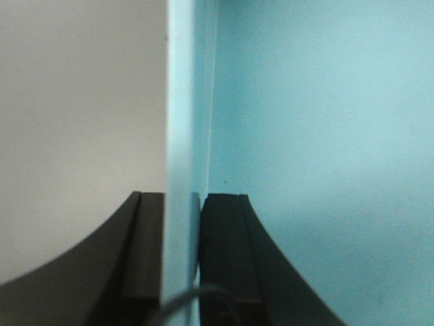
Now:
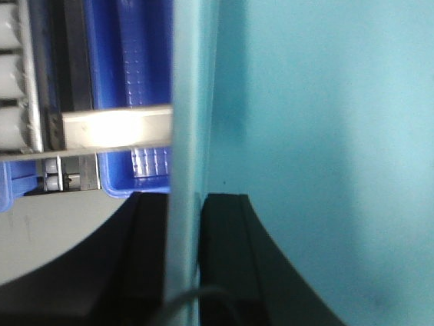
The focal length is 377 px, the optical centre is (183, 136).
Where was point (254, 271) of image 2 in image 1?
on the gripper
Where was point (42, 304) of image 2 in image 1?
on the gripper
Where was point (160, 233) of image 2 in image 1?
[158, 236]
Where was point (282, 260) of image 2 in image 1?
on the gripper
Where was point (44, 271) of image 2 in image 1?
on the gripper
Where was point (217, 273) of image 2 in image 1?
on the gripper
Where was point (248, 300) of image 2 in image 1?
on the gripper
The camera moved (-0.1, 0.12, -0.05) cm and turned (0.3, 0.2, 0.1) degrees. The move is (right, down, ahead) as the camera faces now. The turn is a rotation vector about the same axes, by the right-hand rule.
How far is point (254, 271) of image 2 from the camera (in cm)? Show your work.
Same point in image 1: it moves with the camera, so can't triangulate
Depth ≈ 7.8 cm
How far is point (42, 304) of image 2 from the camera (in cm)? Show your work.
Same point in image 1: it moves with the camera, so can't triangulate
Depth ≈ 6.0 cm
